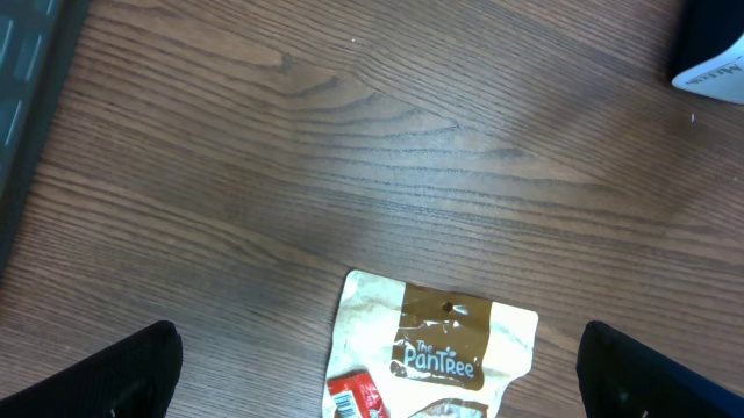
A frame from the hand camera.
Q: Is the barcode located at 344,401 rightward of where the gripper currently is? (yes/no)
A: no
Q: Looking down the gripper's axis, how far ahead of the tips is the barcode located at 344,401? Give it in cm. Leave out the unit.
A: 10.7
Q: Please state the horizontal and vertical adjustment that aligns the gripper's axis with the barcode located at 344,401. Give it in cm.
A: left by 2.0 and down by 16.5
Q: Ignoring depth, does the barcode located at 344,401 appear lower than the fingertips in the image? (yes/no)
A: yes
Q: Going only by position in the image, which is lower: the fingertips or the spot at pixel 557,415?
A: the spot at pixel 557,415
